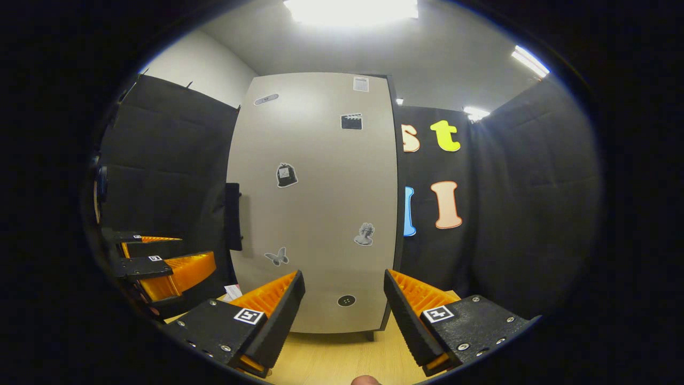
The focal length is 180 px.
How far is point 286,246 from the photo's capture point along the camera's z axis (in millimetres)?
319

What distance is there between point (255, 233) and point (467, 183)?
1.055m

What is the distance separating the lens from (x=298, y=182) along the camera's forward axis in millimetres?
324

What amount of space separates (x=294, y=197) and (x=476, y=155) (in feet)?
3.693

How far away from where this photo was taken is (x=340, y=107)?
1.101ft

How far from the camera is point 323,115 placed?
330 millimetres

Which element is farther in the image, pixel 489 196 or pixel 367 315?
pixel 489 196

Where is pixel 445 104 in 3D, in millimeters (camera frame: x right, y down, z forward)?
(998, -1019, 1194)

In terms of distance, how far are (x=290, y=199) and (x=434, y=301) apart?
0.300m

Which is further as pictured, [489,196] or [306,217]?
[489,196]

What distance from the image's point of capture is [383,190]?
35.0 cm

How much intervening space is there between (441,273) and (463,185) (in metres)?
0.571

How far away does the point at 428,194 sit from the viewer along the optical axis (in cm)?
83.7

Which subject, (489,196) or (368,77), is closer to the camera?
(368,77)

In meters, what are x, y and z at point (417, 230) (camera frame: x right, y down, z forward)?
(0.378, 0.196, 0.791)

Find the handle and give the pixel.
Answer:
(233, 215)

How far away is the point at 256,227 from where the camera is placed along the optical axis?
1.015 ft

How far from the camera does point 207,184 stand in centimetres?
80.4
